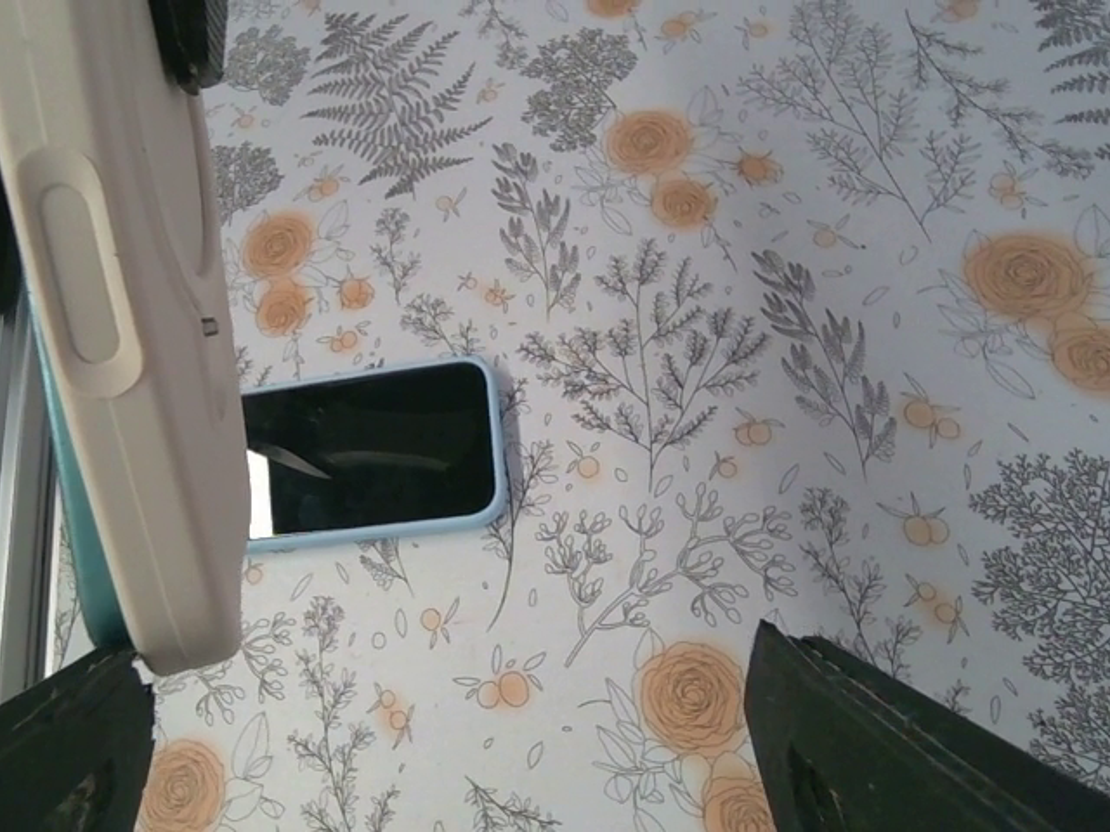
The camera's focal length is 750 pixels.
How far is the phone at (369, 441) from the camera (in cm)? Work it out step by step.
True size ≈ 7.5 cm
Opposite edges: (362, 372), (380, 536)
Apparent size = √((380 − 362)² + (536 − 372)²) = 165 px
Depth = focal length × true size ÷ apparent size = 750 × 7.5 ÷ 165 = 34.1 cm
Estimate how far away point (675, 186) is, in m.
0.35
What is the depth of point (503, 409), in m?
0.33
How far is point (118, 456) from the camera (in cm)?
8.3
